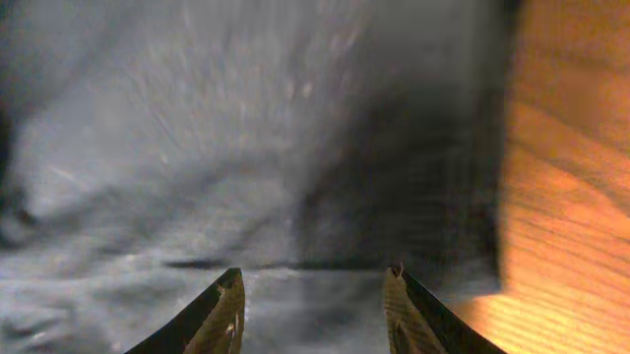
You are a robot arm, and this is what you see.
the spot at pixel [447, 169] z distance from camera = 124mm.
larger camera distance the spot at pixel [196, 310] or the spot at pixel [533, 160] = The spot at pixel [533, 160].
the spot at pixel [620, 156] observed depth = 114mm.
